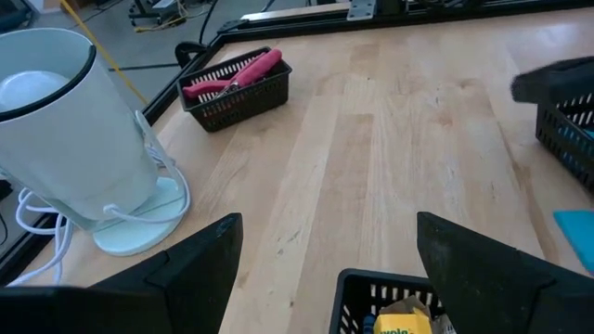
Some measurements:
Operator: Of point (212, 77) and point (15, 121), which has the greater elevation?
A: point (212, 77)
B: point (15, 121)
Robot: B
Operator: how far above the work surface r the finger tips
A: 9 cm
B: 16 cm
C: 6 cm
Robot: B
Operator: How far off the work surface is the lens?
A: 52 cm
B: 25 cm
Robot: B
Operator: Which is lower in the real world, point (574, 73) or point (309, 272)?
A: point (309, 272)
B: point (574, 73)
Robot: A
